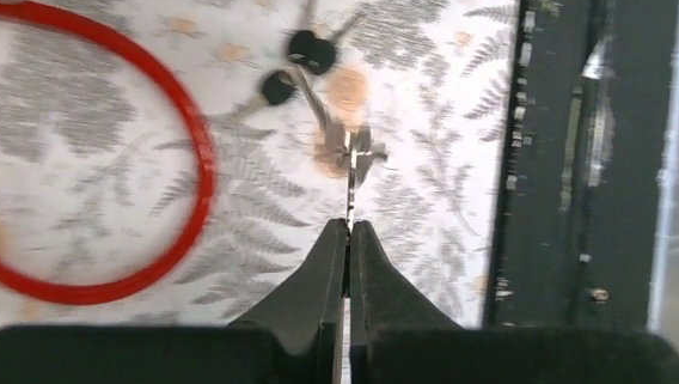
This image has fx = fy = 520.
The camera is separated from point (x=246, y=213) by 347 millimeters.
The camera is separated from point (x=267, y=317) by 81 millimeters.
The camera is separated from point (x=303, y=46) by 335 millimeters.
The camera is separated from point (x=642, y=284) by 377 millimeters.
